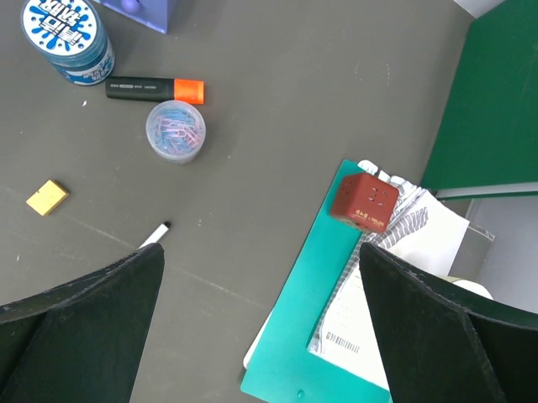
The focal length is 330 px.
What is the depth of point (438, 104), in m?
0.480
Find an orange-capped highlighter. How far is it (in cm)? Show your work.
Location: (137, 88)
Edges: (105, 87), (204, 92)
Apparent size = √((204 − 105)² + (92 − 87)²) = 99 px
Real size ≈ 10.7 cm
Distance = focal length × real size ÷ apparent size = 330 × 10.7 ÷ 99 = 35.7 cm
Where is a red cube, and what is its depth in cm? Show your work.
Location: (365, 201)
Edges: (337, 191), (391, 212)
Apparent size = √((391 − 337)² + (212 − 191)²) = 58 px
Real size ≈ 6.9 cm
Distance = focal length × real size ÷ apparent size = 330 × 6.9 ÷ 58 = 39.3 cm
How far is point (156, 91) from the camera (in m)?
0.366
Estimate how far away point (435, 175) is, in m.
0.446
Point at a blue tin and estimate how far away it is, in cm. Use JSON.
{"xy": [64, 29], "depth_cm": 29.4}
